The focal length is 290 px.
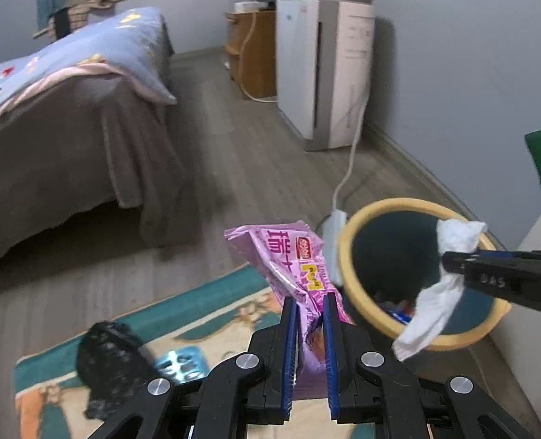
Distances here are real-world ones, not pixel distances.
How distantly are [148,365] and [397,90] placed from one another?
39.71 inches

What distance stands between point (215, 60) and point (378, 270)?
2564 mm

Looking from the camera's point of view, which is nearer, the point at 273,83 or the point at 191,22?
the point at 273,83

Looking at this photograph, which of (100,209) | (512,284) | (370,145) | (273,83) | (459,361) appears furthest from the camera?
(273,83)

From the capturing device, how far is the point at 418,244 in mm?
468

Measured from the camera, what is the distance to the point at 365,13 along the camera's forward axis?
726mm

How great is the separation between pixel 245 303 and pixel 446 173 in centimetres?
72.0

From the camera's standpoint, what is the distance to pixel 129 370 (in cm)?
25.7

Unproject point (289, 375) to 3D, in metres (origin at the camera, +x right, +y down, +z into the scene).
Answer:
(0.004, 0.045, 0.075)

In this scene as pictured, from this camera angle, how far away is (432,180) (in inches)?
31.42

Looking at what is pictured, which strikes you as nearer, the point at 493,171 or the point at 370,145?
the point at 493,171

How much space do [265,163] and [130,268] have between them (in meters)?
0.57

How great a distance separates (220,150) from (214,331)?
2.903 feet

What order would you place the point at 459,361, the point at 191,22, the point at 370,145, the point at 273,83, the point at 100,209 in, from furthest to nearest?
the point at 191,22
the point at 273,83
the point at 370,145
the point at 100,209
the point at 459,361

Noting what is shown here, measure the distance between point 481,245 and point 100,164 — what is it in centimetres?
79.9

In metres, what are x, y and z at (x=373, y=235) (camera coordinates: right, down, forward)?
(0.163, 0.025, 0.440)

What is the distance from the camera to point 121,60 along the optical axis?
0.55 m

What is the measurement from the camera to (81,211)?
66.2 centimetres

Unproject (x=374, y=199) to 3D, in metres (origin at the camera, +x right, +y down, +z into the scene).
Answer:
(0.315, -0.063, 0.846)

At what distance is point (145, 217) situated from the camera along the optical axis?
2.380ft

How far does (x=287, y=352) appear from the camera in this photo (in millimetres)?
85

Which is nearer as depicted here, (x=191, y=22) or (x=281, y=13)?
(x=281, y=13)

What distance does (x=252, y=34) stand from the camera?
4.080 feet
